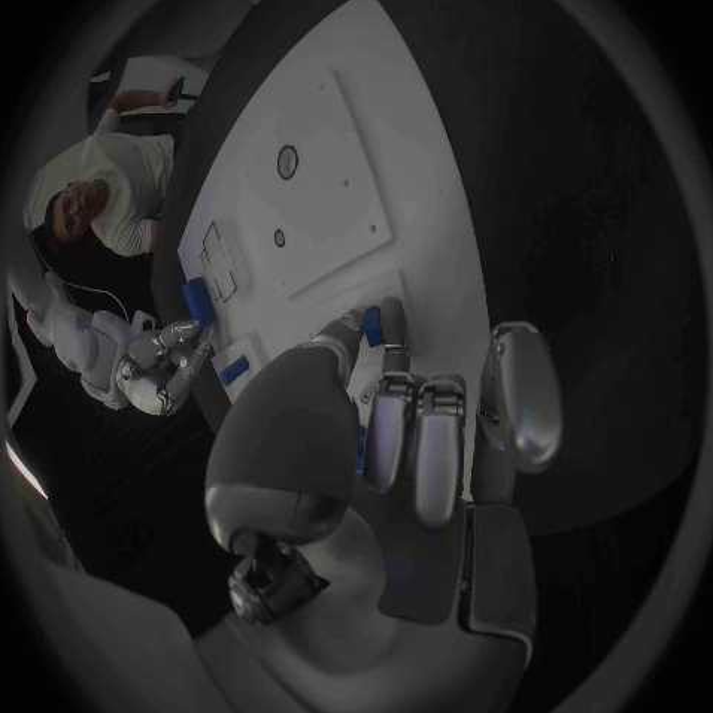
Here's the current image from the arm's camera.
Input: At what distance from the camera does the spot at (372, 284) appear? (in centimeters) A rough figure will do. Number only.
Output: 14
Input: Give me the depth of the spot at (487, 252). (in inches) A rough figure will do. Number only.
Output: 4
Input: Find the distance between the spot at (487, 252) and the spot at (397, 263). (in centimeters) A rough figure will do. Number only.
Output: 6
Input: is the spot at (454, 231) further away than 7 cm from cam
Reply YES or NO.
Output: YES
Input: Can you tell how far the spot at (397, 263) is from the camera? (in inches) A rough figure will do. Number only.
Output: 5
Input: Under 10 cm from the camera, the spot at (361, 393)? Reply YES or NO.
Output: NO
